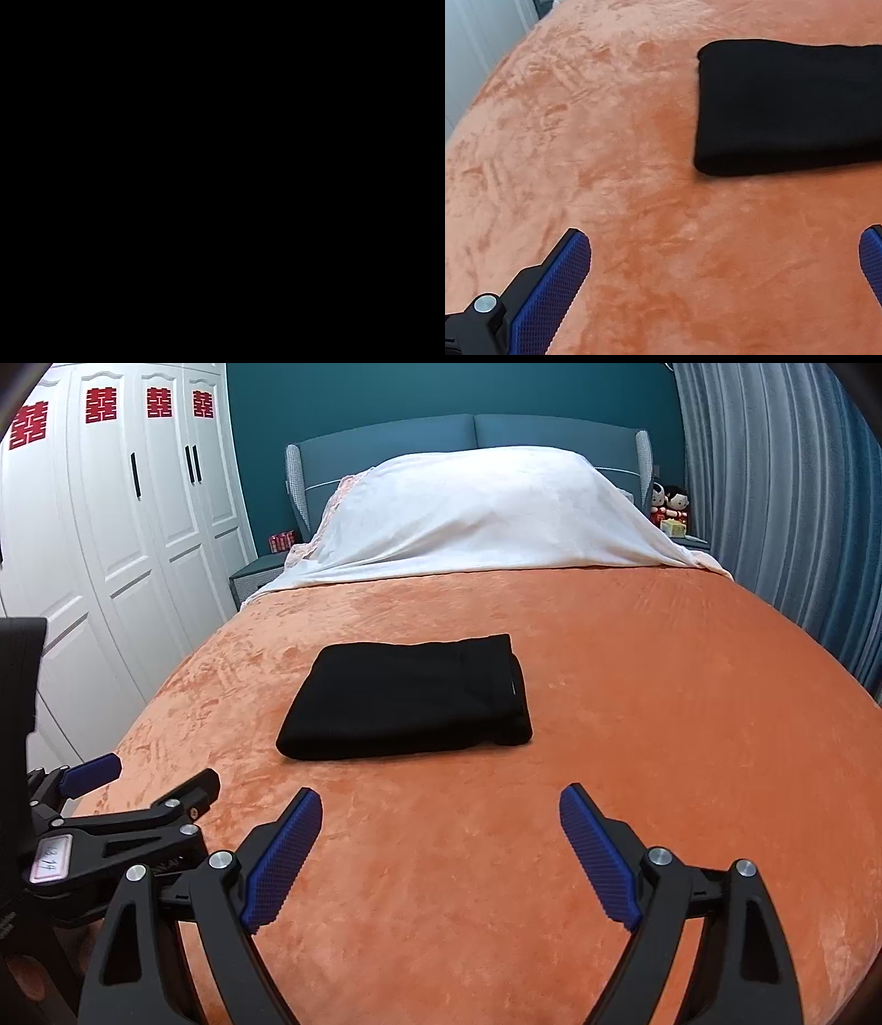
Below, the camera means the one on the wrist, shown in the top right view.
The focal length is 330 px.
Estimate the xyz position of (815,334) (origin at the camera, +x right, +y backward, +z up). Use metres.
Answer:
(0.127, -0.256, -0.144)

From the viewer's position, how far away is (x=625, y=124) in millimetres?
488

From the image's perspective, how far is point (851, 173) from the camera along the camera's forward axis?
350 mm

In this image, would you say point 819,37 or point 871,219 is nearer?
point 871,219

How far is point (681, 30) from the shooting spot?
2.142 feet

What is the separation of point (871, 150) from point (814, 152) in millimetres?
72

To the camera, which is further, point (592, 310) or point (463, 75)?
point (463, 75)

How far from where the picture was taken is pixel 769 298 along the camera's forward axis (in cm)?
28.9

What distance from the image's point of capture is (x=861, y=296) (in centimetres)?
26.4

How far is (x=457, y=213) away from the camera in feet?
1.446

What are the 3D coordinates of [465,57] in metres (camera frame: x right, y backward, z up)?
(-0.998, -1.384, 0.541)

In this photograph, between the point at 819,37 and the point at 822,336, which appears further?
the point at 819,37

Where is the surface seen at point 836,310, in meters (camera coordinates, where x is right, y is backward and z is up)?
(0.151, -0.264, -0.127)

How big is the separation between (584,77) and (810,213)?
0.463 m

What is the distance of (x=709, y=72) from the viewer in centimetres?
43.8

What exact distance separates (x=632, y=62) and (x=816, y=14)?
0.412m

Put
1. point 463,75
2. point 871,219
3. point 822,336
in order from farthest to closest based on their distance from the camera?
point 463,75 > point 871,219 > point 822,336

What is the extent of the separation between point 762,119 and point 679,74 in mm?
227

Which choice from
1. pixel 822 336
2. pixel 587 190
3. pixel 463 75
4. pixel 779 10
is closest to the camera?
pixel 822 336

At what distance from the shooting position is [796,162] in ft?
1.181

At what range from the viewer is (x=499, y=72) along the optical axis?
2.313ft

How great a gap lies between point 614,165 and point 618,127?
0.073 metres

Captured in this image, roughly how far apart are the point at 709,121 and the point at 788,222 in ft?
0.469
